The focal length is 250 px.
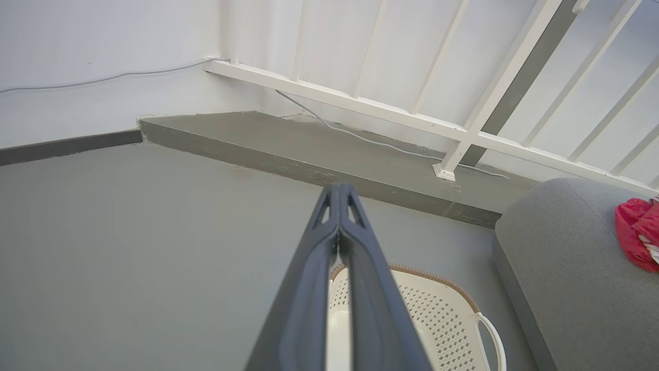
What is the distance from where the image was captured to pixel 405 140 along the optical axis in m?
1.094

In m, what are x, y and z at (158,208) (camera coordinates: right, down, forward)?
(-0.419, 0.079, 0.607)

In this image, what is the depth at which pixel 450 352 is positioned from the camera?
46.4cm

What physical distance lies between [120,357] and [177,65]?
696 millimetres

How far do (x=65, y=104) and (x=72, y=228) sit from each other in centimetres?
32.7

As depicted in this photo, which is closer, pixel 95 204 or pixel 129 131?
pixel 95 204

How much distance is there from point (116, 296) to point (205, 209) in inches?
9.85

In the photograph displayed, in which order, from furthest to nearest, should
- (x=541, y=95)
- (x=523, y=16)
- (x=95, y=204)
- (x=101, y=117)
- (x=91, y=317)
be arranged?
(x=541, y=95) > (x=523, y=16) > (x=101, y=117) > (x=95, y=204) > (x=91, y=317)

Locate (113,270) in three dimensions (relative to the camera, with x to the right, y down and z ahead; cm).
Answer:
(-42.4, 18.4, 47.4)

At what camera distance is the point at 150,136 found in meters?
0.765

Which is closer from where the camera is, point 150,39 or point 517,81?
point 150,39

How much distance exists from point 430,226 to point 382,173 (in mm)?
223

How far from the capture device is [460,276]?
0.667m

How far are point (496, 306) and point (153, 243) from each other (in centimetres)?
83.1

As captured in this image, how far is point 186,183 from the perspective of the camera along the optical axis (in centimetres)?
69.0

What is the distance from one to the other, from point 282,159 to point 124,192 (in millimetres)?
416

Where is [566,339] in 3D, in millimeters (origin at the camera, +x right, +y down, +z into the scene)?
(426, 294, 422)

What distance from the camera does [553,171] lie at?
1046 mm

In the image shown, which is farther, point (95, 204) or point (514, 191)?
point (514, 191)

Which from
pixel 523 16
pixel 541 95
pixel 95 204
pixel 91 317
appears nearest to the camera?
pixel 91 317

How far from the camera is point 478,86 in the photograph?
3.106 ft

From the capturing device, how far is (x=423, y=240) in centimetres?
73.6

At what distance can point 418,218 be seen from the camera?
80.3cm
